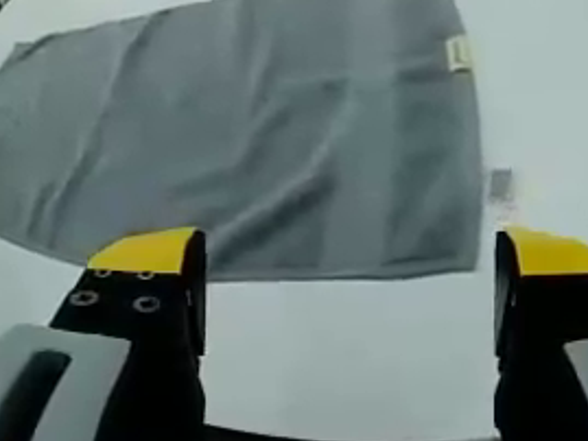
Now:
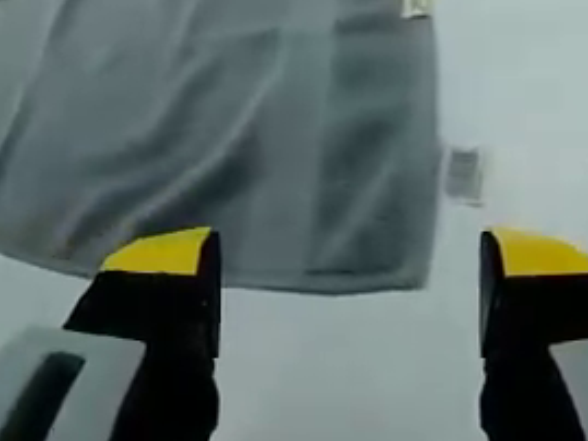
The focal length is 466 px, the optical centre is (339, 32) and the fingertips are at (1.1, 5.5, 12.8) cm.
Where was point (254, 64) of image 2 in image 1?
[326, 106]
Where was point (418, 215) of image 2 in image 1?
[469, 217]
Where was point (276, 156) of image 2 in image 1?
[351, 178]
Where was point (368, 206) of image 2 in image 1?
[430, 212]
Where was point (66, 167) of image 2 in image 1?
[149, 189]
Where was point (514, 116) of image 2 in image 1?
[542, 146]
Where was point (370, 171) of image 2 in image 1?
[429, 187]
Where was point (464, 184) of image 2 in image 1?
[502, 193]
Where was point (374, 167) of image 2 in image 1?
[433, 184]
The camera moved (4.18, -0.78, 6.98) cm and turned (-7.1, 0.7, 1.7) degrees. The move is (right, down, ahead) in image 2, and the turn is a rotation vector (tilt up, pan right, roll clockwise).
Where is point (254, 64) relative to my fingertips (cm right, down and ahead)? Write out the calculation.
In image 1: (326, 106)
Lens distortion: small
With the camera's turn undone = (326, 106) rotated by (7.1, -0.7, -1.7) degrees = (322, 48)
Disparity in x = 322 - 254 = 68 px
Pixels from centre = 322 - 339 = -17 px
Depth = (focal length * move right - pixels from centre * move ahead) / disparity = (466 * 4.18 - (-17) * 6.98) / 68 = (1947.88 - (-118.66)) / 68 = 2066.54 / 68 = 30.4 cm
Right of the camera = (x - centre x) * depth / focal length = (254 - 339) * 30.4 / 466 = -5.5 cm
Down from the camera = (y - centre y) * depth / focal length = (64 - 32) * 30.4 / 466 = 2.1 cm
Offset = (right, down, depth) - fingertips = (-5.5, 2.1, 30.4) - (1.1, 5.5, 12.8) = (-6.6, -3.4, 17.6) cm
Between the fingers? no
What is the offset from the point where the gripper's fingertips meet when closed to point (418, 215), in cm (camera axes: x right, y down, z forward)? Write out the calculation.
In image 1: (469, 217)
Lens distortion: too large to triangulate
Depth ~ 20.4 cm
Right of the camera ~ 3.7 cm
Down from the camera ~ 8.6 cm
Offset = (right, down, depth) - fingertips = (3.7, 8.6, 20.4) - (1.1, 5.5, 12.8) = (2.6, 3.1, 7.6) cm
Between the fingers? no
